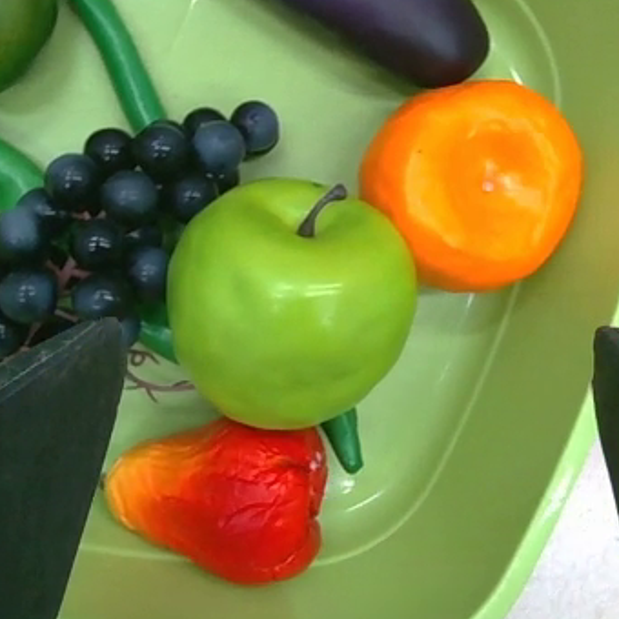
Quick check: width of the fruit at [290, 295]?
7.6 centimetres

